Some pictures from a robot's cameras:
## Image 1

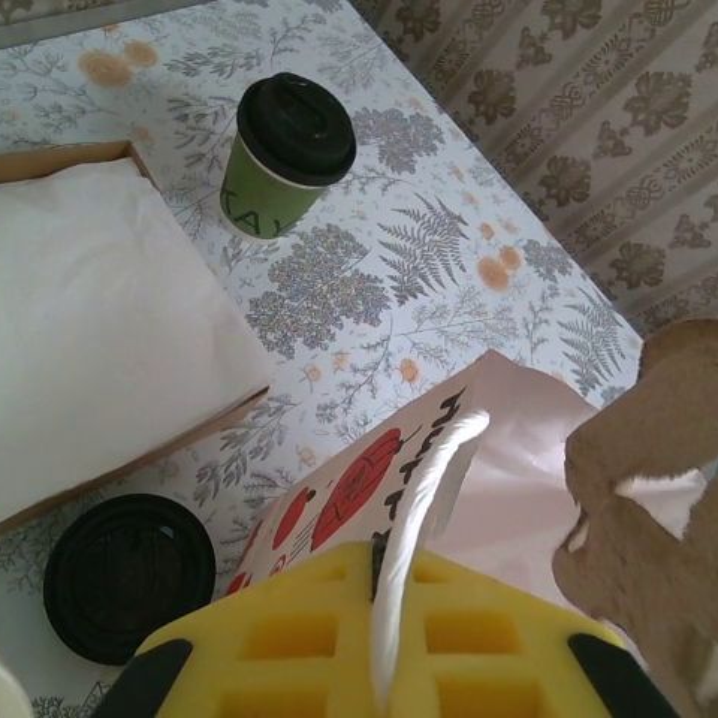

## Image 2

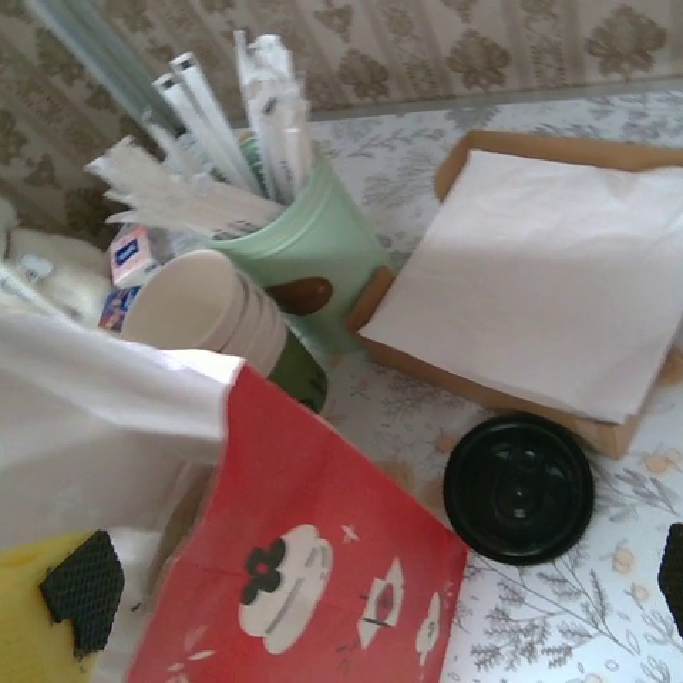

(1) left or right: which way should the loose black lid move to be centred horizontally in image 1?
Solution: right
